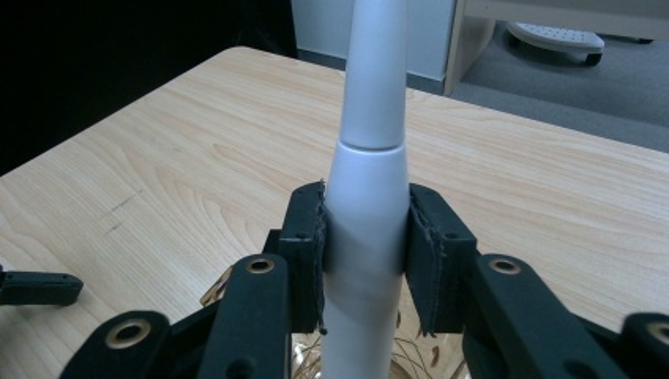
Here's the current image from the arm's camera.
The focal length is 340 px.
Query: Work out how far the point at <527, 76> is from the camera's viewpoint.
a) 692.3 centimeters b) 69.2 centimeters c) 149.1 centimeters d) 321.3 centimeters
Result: c
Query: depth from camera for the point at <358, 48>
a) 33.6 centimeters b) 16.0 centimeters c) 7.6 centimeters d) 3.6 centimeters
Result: c
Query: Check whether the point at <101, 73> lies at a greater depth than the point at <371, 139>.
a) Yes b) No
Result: a
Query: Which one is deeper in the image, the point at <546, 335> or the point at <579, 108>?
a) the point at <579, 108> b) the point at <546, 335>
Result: a
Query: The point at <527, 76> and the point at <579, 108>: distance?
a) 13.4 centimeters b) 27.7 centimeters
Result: b
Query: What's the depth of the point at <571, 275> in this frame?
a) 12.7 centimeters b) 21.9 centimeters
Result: b
